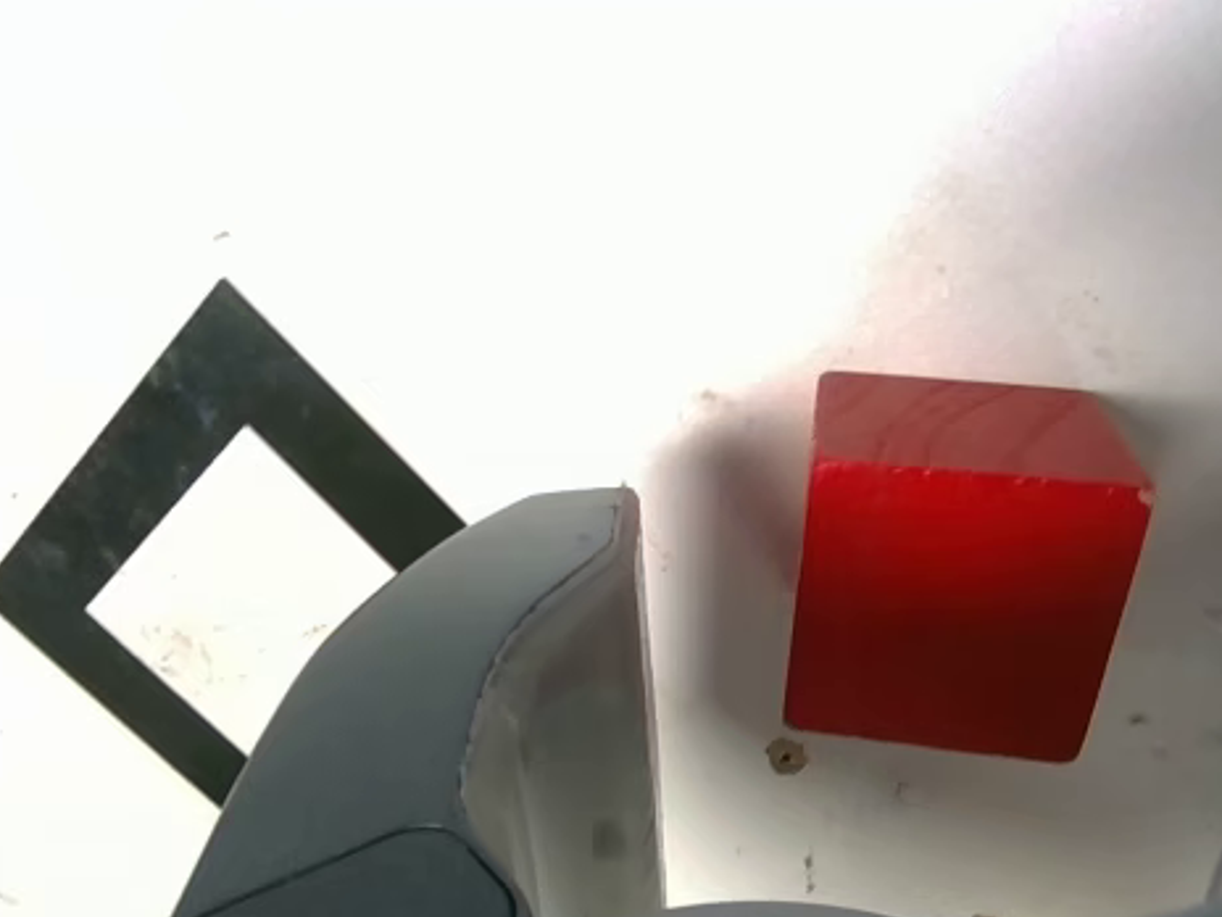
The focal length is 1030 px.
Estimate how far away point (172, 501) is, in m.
0.194
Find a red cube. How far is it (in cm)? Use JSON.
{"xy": [978, 515], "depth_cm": 12.2}
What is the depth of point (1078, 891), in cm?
19.3
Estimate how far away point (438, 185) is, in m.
0.158
